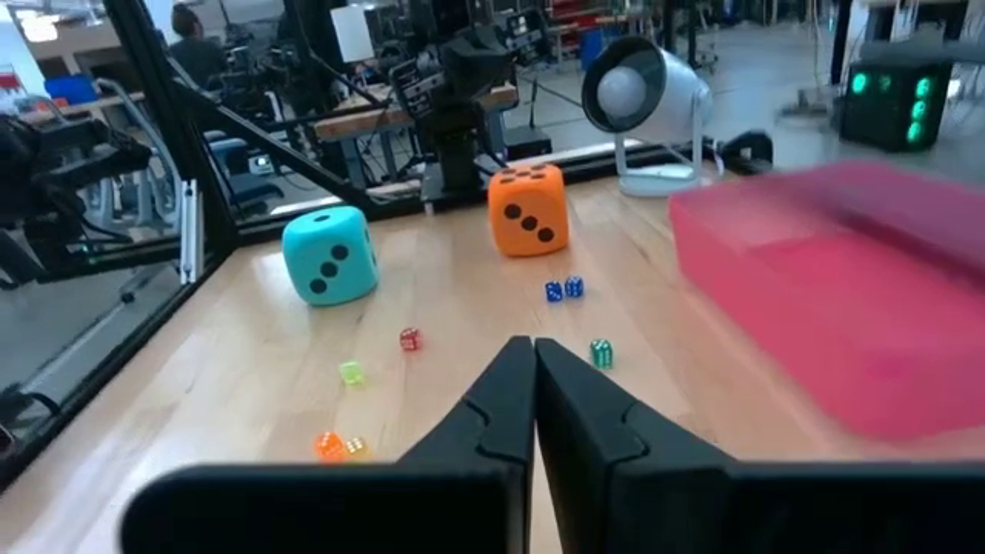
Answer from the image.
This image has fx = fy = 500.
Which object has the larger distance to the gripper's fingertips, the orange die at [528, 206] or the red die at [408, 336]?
the orange die

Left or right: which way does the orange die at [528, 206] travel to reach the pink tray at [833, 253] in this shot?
right

